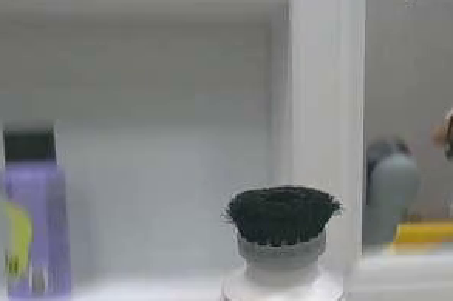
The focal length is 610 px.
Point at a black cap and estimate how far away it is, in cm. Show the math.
Location: (25, 144)
Opposite edges: (3, 145), (54, 145)
Size in the image = 54 - 3 = 51 px
True size ≈ 3.2 cm
Depth = focal length · true size / size in the image = 610 · 3.2 / 51 = 38.3 cm
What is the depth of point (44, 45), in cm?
45.5
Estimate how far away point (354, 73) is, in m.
0.395
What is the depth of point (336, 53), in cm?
39.0
